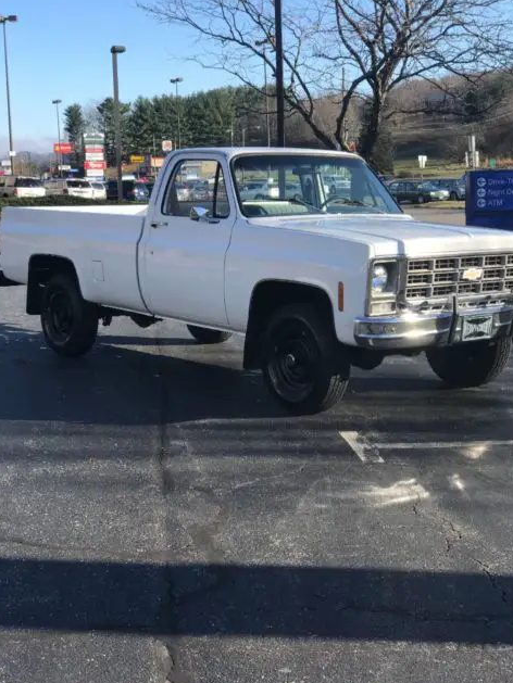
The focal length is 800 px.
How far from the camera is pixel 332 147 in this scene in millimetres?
14438

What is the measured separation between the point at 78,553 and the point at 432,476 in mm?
2294

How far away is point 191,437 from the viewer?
593 centimetres

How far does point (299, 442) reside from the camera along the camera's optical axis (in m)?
5.77

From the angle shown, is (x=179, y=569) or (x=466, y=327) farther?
(x=466, y=327)

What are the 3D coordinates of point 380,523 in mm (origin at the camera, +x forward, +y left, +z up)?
(4366, -676, -992)

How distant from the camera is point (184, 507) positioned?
4617 millimetres

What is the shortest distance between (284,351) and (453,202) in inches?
1943

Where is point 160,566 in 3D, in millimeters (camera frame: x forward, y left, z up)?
(3887, 465, -1088)

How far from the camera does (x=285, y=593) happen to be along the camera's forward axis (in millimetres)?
3606

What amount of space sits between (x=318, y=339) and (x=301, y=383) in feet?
1.54

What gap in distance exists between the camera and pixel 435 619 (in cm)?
339

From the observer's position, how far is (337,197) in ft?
23.6

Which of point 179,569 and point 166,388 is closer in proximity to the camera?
point 179,569

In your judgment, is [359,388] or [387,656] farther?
[359,388]

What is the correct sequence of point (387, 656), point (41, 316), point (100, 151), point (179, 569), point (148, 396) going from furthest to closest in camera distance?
1. point (100, 151)
2. point (41, 316)
3. point (148, 396)
4. point (179, 569)
5. point (387, 656)

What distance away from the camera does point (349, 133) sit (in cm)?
1753

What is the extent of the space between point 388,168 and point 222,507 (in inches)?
2372

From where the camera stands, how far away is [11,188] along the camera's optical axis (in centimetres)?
5125

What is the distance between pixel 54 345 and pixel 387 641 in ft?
20.2

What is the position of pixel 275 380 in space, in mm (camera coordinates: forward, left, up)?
(6320, -150, -308)

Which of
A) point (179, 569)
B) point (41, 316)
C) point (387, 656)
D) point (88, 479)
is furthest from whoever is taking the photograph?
point (41, 316)

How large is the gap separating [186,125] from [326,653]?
60.1 meters
